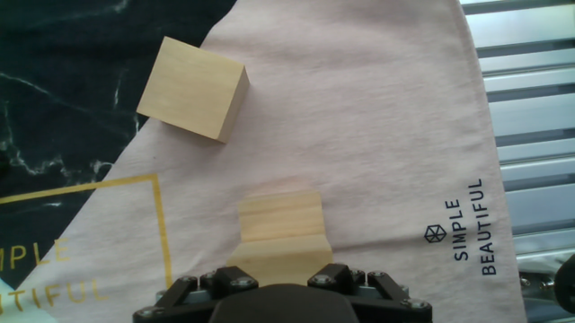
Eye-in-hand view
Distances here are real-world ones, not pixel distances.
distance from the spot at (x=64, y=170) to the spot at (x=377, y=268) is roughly 10.9 in
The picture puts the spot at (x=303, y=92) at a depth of 13.8 in.
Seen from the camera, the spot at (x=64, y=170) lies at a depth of 13.5 in.
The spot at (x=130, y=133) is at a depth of 13.6 in.
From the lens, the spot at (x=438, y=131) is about 13.8 in away.
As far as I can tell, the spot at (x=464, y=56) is 13.6 in from the camera.
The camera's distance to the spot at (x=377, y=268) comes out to 13.7 in.
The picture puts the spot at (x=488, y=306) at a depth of 13.6 in.
